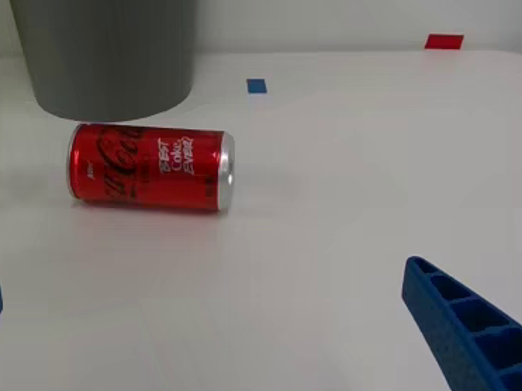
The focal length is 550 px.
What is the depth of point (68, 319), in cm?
28.8
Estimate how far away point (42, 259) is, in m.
0.330
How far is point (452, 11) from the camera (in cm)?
64.9
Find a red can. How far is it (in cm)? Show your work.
Position in the image: (99, 163)
Edges: (68, 161), (232, 172)
Size in the image = √((232 - 68)² + (172 - 161)²) = 164 px
True size ≈ 10.6 cm
Depth = focal length × true size / size in the image = 550 × 10.6 / 164 = 35.5 cm
